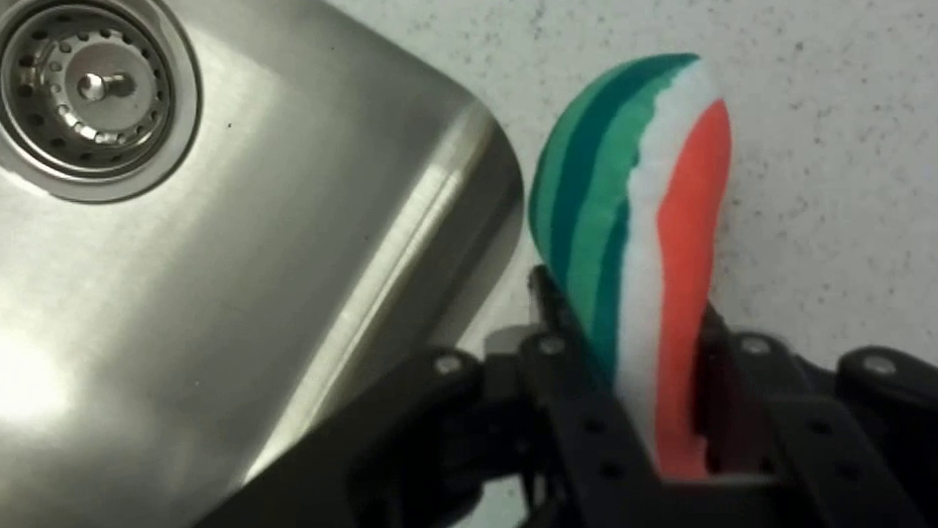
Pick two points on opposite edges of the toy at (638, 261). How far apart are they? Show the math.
Real size: about 3.5 cm
Edge pixels: (539, 254), (711, 267)
Size in pixels = sqrt((711 - 539)^2 + (267 - 254)^2) = 172 px
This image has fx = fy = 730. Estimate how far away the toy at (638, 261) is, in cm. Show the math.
Distance from the camera = focal length * real size / size in pixels = 730 * 3.5 / 172 = 14.9 cm
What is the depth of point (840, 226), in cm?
21.2
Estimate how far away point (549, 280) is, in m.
0.157
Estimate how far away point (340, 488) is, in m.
0.092
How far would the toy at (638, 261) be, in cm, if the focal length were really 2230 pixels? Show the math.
Distance from the camera = focal length * real size / size in pixels = 2230 * 3.5 / 172 = 45.4 cm
